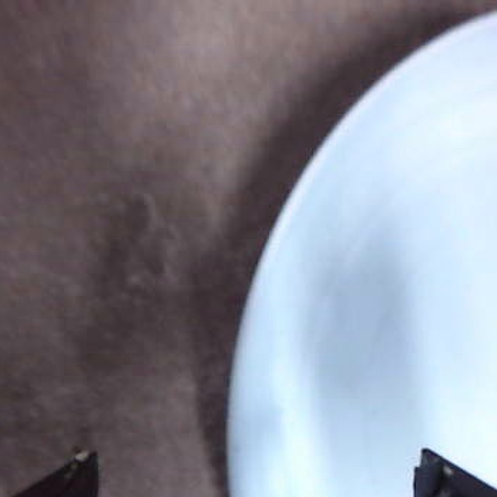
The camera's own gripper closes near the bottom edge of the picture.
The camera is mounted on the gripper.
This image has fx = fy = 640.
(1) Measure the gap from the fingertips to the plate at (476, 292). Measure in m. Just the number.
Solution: 0.080
